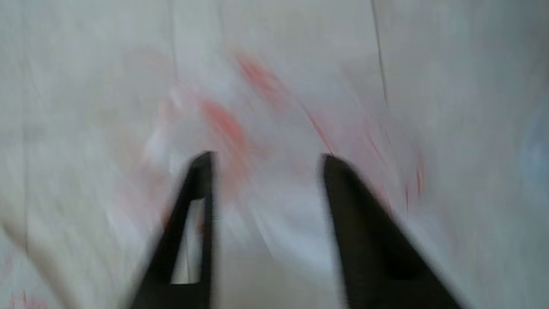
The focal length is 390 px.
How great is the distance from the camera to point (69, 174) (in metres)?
0.625

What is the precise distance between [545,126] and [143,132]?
1.730 feet

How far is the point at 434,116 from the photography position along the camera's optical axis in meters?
0.493

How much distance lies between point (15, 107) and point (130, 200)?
1.035 ft

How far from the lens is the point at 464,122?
48.4 cm

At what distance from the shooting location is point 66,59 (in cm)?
66.6

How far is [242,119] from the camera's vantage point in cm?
55.3

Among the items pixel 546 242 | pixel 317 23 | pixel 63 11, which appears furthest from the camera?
pixel 63 11

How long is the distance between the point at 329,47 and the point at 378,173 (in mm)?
181

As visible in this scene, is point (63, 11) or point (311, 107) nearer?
point (311, 107)

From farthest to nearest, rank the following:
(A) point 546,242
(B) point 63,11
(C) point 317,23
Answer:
(B) point 63,11 → (C) point 317,23 → (A) point 546,242

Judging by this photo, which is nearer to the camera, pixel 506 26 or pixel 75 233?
pixel 506 26

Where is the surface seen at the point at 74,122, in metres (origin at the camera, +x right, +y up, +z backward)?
(-0.350, 0.057, -0.640)

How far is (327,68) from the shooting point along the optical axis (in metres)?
0.532

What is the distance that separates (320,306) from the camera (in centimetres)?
48.7

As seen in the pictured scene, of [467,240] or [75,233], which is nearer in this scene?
[467,240]

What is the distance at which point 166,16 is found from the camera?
0.630m

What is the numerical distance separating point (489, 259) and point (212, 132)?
0.390 meters

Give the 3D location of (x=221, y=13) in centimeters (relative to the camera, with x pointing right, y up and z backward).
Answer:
(-8.3, 21.1, -58.4)

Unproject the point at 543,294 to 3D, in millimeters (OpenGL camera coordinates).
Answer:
(299, -157, -439)

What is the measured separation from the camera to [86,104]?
2.098ft

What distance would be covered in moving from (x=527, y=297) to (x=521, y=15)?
12.91 inches

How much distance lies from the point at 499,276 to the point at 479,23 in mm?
303
